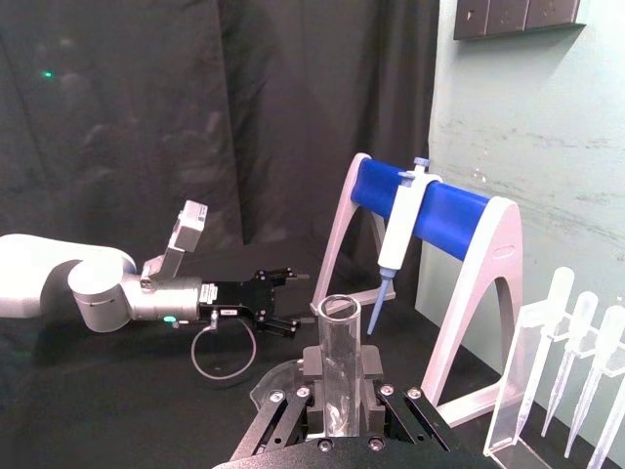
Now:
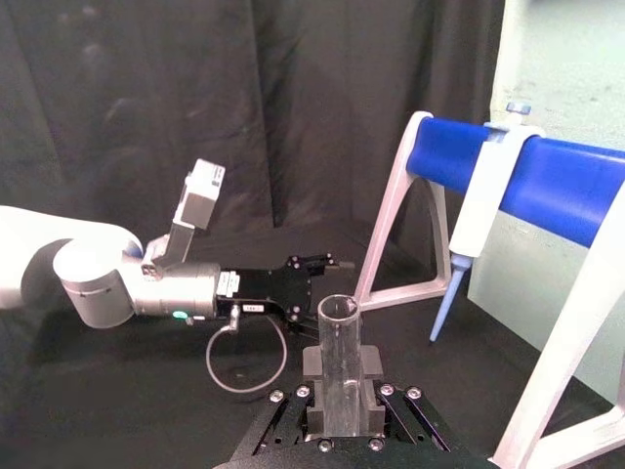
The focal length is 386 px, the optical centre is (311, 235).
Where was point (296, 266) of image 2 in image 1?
[262, 278]
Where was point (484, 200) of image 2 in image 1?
[401, 229]
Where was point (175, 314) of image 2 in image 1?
[166, 318]
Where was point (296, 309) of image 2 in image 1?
[262, 312]
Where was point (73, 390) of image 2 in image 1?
[77, 386]
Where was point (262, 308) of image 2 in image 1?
[235, 312]
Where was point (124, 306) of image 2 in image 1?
[123, 313]
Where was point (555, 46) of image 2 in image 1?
[475, 93]
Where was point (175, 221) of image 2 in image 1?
[169, 246]
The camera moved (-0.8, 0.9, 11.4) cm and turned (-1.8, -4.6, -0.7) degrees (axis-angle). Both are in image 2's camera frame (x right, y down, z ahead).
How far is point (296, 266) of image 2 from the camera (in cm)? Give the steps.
Same point in image 1: (262, 278)
Lens distortion: small
Without the rotation = (262, 278) rotated by (1.8, 4.6, 0.7) degrees = (293, 265)
Shift in x = 293 - 296 = -3 px, too small to triangulate
Estimated depth ≈ 42.6 cm
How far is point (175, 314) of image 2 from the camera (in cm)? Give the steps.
Same point in image 1: (166, 318)
Lens distortion: small
Without the rotation = (166, 318) rotated by (1.8, 4.6, 0.7) degrees = (200, 302)
Shift in x = 200 - 175 = 25 px
Pixels from centre = 200 - 311 = -111 px
Depth = (focal length · move right - pixels from centre · move ahead) / shift = (386 · (-0.8) - (-111) · 11.4) / 25 = (-308.8 - (-1265.4)) / 25 = 956.6 / 25 = 38.3 cm
